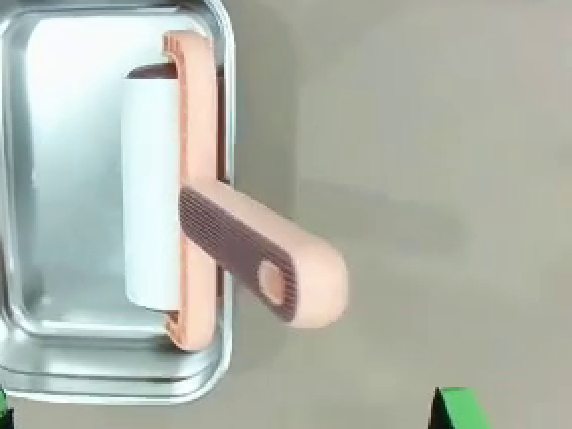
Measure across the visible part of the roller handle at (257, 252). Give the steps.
Real size: about 2.4 cm
Endpoints: (237, 278), (284, 219)
Size in the image = sqrt((284 - 237)^2 + (278 - 219)^2) = 75 px
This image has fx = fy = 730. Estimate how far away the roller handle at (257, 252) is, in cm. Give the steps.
Distance = focal length * real size / size in the image = 730 * 2.4 / 75 = 23.4 cm
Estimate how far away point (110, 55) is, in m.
0.34
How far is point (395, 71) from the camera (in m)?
0.33
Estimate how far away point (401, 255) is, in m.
0.35
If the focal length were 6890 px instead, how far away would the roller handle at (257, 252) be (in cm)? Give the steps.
Distance = focal length * real size / size in the image = 6890 * 2.4 / 75 = 220.5 cm
